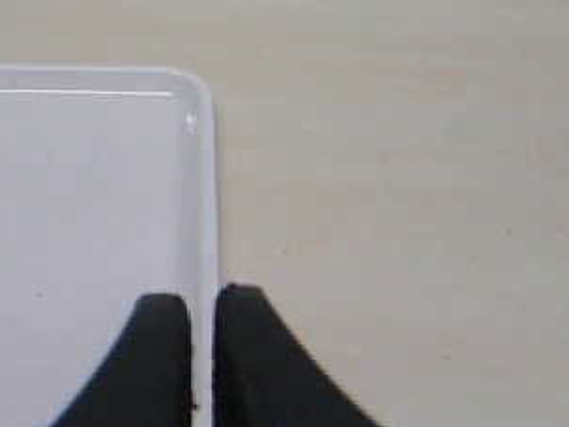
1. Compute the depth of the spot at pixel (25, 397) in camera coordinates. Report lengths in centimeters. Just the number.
34
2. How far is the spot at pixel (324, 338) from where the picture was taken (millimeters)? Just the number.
385
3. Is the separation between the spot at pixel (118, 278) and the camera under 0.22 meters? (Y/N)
N
